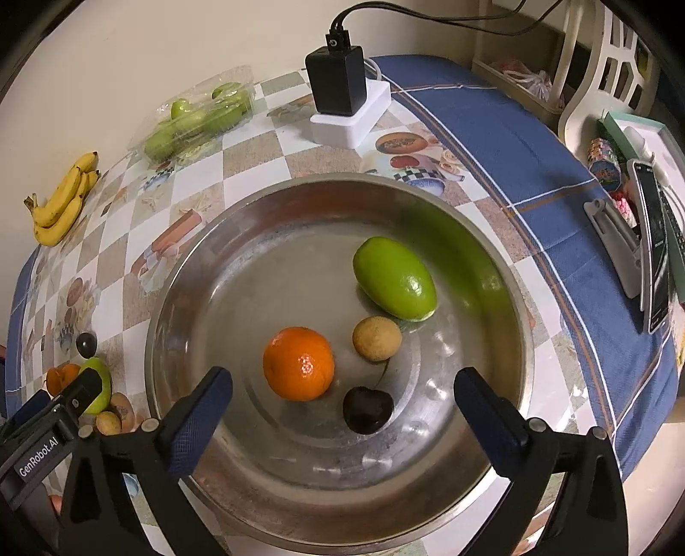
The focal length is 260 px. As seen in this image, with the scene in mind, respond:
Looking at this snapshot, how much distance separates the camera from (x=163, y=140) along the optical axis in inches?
9.01

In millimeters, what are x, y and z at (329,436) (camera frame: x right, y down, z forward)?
(-7, 83, 137)

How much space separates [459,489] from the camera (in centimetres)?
9.4

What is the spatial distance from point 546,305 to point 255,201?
0.723ft

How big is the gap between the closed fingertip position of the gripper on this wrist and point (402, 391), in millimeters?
42

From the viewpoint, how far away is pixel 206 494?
0.327 feet

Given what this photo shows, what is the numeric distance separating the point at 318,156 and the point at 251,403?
0.22 meters

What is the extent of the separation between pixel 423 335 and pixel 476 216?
0.344ft

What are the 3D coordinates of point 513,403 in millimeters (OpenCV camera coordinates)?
(89, 56, 106)

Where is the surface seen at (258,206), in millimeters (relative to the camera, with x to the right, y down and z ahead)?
(-57, -61, 170)

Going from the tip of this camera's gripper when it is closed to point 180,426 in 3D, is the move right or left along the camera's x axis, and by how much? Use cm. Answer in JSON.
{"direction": "left", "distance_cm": 5.1}

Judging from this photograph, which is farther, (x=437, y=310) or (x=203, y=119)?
(x=203, y=119)

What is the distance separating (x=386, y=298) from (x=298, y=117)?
25.0cm

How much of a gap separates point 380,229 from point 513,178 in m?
0.15

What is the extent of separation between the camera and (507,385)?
114 millimetres

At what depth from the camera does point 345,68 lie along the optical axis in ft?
0.49

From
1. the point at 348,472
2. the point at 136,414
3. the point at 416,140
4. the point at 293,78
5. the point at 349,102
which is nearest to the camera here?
the point at 348,472

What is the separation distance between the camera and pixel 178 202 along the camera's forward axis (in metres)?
0.23

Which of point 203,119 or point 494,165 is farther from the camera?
point 203,119

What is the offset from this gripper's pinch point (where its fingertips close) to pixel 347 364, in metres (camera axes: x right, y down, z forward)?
(0.003, 0.005, 0.023)

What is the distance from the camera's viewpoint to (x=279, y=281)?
0.578 ft

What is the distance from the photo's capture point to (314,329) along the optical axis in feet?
0.53

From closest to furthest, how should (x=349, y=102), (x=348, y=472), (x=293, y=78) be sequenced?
(x=348, y=472), (x=349, y=102), (x=293, y=78)

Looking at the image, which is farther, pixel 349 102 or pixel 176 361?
pixel 349 102

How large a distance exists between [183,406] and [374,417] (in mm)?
88

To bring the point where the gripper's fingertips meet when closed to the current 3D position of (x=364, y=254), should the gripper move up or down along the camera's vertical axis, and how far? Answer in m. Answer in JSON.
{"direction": "up", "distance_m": 0.059}

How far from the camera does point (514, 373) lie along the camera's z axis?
4.42 inches
